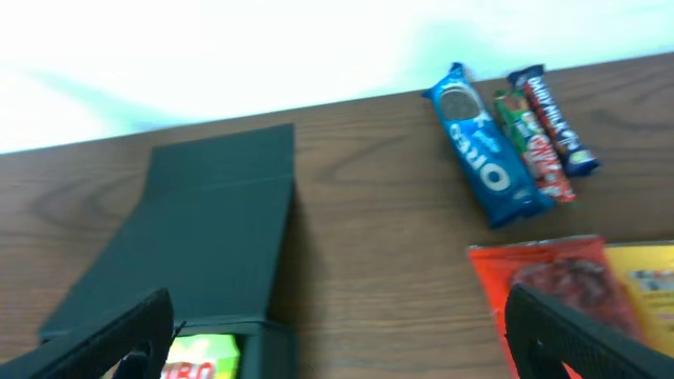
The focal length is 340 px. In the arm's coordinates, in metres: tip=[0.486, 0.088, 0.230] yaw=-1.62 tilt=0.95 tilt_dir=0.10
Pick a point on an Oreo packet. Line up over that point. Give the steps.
Oreo packet: at (511, 199)
Spot straight below the gripper: (387, 356)
Error right in the image: about 0.120 m
Error up in the image: about 0.124 m
Image right, in the arm's axes = (cos(yaw), sin(yaw)) = (cos(-1.62), sin(-1.62)) = (-0.049, -0.999)
Image up, in the arm's axes = (-sin(yaw), cos(yaw)) = (0.999, -0.049)
Move = error right * image right + error up * image up = 0.120 * (-0.049, -0.999) + 0.124 * (0.999, -0.049) = (0.118, -0.126) m
Target = tip + move = (0.486, 0.088) + (0.118, -0.126) = (0.604, -0.038) m
Distance to move = sqrt(0.118^2 + (-0.126)^2) = 0.173 m
Lined up before moving (within 0.02 m)? 0.173 >= 0.02, so no
